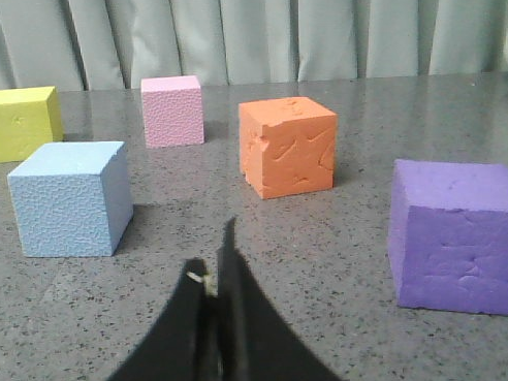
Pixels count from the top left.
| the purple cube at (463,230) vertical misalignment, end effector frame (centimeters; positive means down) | 4.8 |
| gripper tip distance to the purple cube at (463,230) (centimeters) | 17.4 |
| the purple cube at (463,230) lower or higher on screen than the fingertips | higher |
